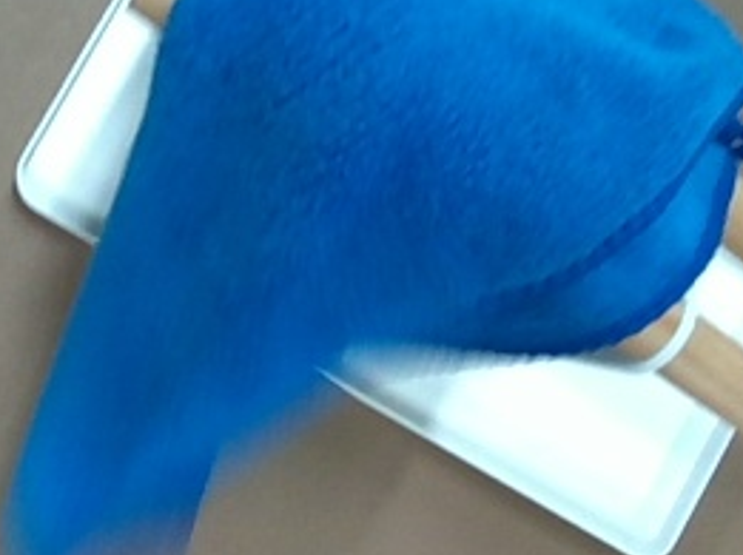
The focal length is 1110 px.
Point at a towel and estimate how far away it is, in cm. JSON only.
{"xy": [439, 152], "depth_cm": 18.3}
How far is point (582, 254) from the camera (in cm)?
19.4
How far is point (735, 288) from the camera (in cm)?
35.5
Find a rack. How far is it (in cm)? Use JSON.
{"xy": [596, 445], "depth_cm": 35.0}
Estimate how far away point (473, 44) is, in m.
0.184
